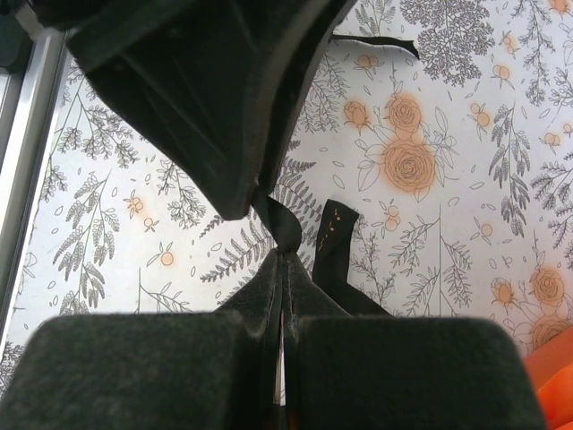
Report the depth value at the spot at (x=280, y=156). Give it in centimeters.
Close to 14.9 cm.
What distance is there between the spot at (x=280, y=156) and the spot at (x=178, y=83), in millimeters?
The distance is about 53 mm.
